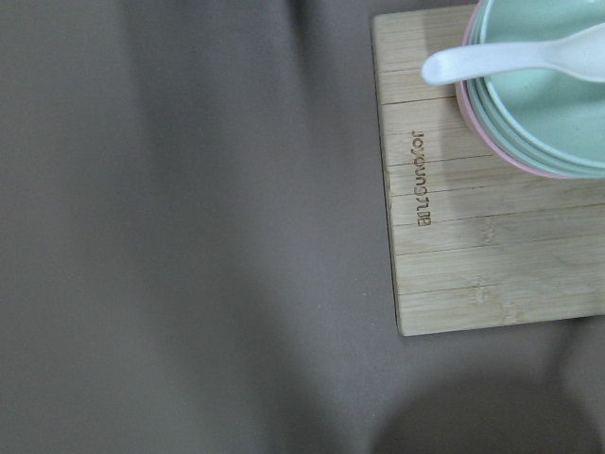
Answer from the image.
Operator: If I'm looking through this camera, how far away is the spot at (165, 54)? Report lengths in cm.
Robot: Approximately 33.1 centimetres
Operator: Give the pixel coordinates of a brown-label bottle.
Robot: Not in frame
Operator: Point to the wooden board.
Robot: (473, 236)
